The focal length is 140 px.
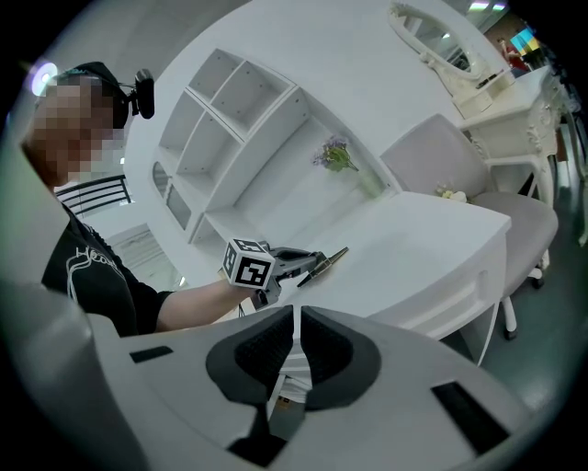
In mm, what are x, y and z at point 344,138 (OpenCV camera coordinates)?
(176, -354, 428)

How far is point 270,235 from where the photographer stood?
877 millimetres

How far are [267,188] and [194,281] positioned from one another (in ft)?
4.978

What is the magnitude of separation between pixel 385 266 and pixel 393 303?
0.081 metres

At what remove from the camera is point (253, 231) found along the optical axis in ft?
2.864

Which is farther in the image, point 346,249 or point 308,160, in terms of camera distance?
point 308,160

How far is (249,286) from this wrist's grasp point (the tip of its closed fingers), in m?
0.153

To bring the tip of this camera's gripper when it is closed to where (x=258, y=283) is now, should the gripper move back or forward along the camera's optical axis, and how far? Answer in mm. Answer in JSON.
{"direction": "forward", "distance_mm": 133}

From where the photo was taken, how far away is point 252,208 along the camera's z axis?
84.7 cm

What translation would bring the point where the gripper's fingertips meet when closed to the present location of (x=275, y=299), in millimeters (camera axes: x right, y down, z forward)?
(-37, 83, 175)

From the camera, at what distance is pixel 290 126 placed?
563 mm

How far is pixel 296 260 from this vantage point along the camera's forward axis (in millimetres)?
310

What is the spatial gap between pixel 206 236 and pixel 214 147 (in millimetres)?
599

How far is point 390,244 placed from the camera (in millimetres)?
250

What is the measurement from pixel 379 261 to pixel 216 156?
41.42 inches

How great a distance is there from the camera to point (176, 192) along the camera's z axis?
0.662 m

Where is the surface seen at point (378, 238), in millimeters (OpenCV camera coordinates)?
(198, 6, 304)

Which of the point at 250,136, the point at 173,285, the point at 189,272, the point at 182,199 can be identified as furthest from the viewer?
the point at 173,285

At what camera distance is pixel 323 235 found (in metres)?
0.682

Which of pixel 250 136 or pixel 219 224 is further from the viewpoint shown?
pixel 219 224

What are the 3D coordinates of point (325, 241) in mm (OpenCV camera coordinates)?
(130, 23, 588)

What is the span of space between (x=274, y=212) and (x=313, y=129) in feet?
1.652

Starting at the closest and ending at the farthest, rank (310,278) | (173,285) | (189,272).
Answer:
(310,278) < (189,272) < (173,285)

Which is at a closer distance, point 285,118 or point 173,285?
point 285,118

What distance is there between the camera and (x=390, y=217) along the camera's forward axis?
331 mm

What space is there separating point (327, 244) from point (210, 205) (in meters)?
0.615

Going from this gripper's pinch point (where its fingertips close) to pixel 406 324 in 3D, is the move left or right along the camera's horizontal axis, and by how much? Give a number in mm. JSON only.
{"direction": "right", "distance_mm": 166}
